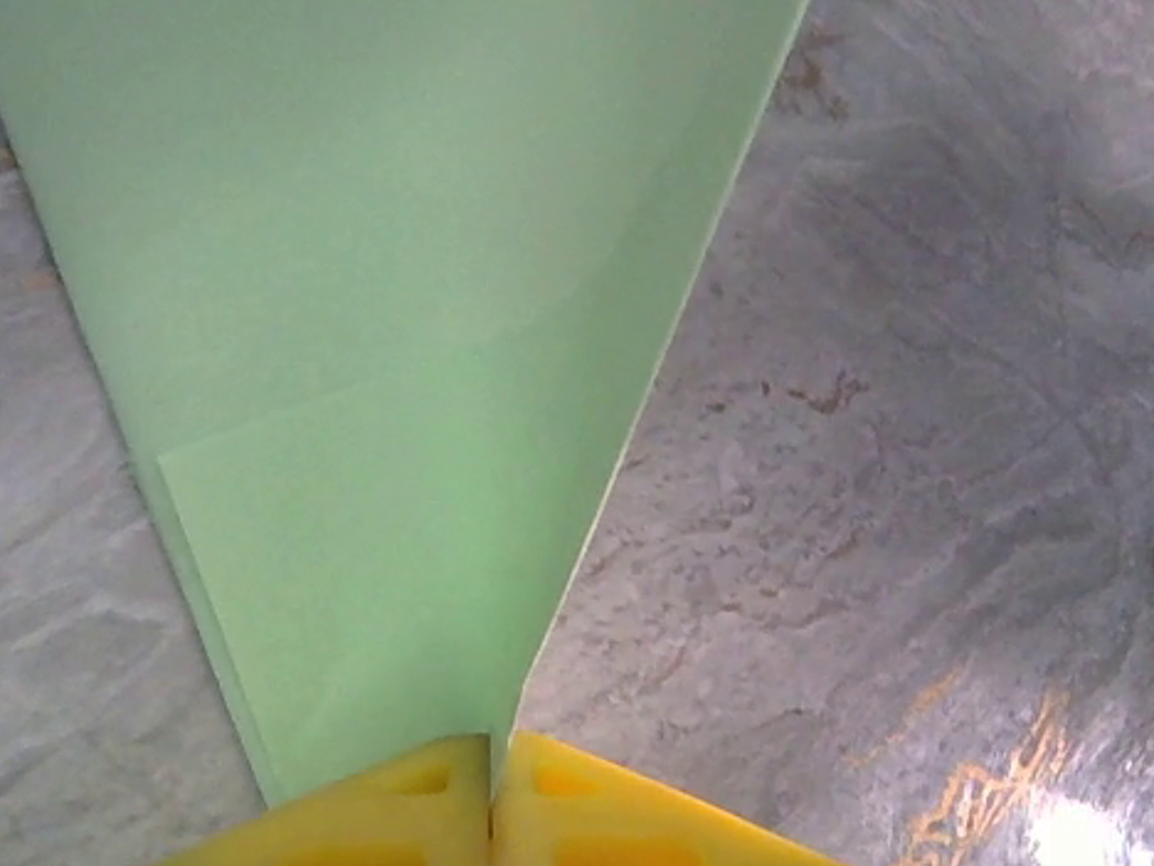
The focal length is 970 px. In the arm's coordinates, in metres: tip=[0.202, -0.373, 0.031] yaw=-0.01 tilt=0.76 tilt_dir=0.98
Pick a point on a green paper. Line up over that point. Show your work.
Green paper: at (378, 114)
Going straight down, the gripper lands at: (419, 764)
Offset right in the picture: about -0.009 m
Offset up in the picture: about 0.073 m
Picture right, in the arm's axes = (cos(yaw), sin(yaw)) = (cos(-0.01), sin(-0.01)) = (1.000, -0.010)
Picture up, in the arm's axes = (-sin(yaw), cos(yaw)) = (0.010, 1.000)
Move = offset right * picture right + offset up * picture up = -0.009 * (1.000, -0.010) + 0.073 * (0.010, 1.000) = (-0.008, 0.073) m
New position = tip + move = (0.202, -0.373) + (-0.008, 0.073) = (0.194, -0.300) m
Length of the move = sqrt((-0.008)^2 + 0.073^2) = 0.073 m
Lined up before the move (within 0.02 m)? 0.073 >= 0.02, so no
